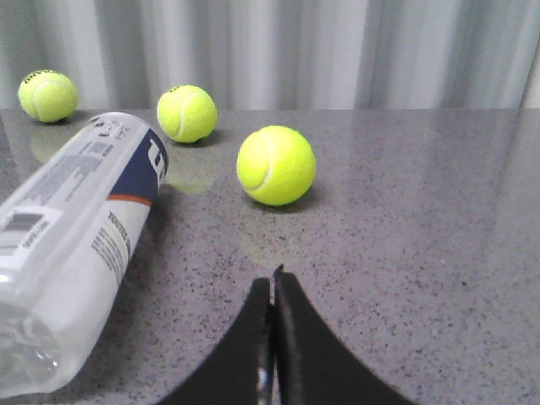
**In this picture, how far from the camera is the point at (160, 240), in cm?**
30.5 centimeters.

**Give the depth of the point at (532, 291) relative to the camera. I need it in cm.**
26.3 centimeters.

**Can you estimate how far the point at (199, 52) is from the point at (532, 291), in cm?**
51.3 centimeters.

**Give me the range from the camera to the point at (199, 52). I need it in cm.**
61.1 centimeters.

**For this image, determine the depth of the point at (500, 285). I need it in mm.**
267 millimeters.

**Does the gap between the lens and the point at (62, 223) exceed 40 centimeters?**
No.

